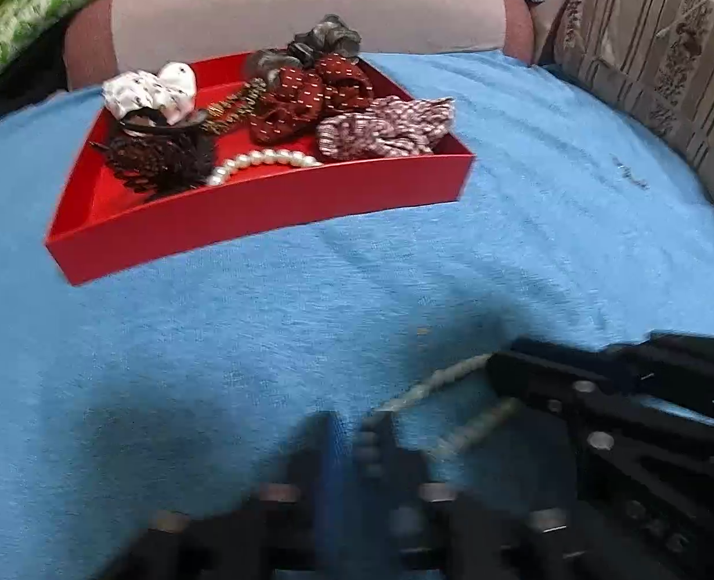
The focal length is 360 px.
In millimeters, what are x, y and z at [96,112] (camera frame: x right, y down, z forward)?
(-293, -214, 290)

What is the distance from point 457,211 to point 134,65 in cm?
47.7

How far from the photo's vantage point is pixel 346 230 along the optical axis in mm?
184

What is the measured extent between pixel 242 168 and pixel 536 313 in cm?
18.9

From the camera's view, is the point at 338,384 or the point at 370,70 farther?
the point at 370,70

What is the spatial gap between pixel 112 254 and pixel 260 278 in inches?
3.10

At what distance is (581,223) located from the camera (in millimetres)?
219

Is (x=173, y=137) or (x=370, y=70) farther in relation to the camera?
(x=370, y=70)

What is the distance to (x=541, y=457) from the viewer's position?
117 mm

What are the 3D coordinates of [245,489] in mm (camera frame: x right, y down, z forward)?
(-38, 66, 102)

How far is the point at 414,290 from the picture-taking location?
16.3 centimetres

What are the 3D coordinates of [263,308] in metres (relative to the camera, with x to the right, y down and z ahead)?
(-0.040, 0.008, 0.150)

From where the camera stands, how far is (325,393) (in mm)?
128

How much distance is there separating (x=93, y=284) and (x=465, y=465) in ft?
0.631

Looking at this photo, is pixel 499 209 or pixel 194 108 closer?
pixel 499 209

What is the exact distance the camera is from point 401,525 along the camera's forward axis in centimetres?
6.4

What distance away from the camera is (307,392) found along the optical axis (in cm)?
12.8

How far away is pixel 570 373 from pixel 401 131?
0.153m

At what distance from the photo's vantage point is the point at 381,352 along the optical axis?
0.142m

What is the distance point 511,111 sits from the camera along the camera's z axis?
1.057 ft

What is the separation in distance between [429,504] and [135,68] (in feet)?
1.849

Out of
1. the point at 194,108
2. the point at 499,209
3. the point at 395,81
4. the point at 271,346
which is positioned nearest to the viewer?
the point at 271,346

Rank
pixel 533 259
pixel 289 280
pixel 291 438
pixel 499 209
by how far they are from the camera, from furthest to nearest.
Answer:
pixel 499 209, pixel 533 259, pixel 289 280, pixel 291 438
